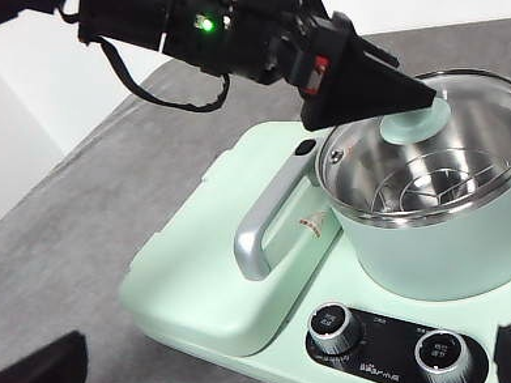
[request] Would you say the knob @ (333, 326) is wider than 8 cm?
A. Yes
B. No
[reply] B.
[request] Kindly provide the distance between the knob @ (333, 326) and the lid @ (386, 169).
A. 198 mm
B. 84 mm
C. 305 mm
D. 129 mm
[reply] D.
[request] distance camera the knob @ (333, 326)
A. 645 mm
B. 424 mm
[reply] B.
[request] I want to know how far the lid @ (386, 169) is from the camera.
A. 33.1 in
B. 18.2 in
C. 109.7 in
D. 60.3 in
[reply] B.
